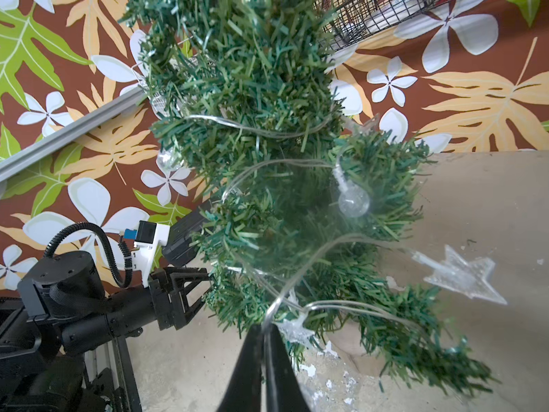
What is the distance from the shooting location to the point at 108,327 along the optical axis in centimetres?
29.4

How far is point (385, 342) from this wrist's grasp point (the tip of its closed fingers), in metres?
0.09

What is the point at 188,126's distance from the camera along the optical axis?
0.13 m

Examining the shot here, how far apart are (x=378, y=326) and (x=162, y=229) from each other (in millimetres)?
320

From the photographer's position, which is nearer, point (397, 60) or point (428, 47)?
point (428, 47)

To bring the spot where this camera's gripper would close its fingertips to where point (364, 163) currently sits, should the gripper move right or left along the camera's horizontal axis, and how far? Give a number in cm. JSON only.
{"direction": "right", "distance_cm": 5.8}

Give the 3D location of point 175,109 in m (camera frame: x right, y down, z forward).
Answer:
(-0.062, -0.056, 0.140)

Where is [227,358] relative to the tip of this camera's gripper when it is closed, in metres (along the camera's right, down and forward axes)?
(-0.074, 0.186, 0.286)

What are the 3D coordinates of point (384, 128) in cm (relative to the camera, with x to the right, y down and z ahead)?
(26.8, -17.7, 58.3)

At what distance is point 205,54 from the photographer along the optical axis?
129mm

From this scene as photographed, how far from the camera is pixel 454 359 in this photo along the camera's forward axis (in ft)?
0.38

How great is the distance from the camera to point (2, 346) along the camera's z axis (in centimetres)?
24.6

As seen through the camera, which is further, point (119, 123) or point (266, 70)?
point (119, 123)

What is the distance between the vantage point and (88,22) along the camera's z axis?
53.2cm

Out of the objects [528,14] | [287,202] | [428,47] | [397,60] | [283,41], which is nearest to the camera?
[283,41]

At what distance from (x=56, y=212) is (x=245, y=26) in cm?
66.9

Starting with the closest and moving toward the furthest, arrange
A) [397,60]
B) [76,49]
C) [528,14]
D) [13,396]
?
[13,396]
[528,14]
[397,60]
[76,49]

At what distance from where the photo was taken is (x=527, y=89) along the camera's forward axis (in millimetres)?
393

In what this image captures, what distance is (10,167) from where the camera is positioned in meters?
0.45

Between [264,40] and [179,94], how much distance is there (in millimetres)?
61

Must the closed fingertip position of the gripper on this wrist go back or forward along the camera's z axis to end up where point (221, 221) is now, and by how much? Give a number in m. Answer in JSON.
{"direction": "forward", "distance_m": 0.031}

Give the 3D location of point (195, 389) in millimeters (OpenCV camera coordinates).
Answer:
(-129, 275, 366)

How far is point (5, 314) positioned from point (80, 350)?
10.5 cm

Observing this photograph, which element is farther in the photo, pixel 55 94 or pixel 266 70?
pixel 55 94

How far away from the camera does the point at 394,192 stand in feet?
0.47

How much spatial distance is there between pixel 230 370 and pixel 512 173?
0.55 metres

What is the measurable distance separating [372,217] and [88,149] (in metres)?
0.69
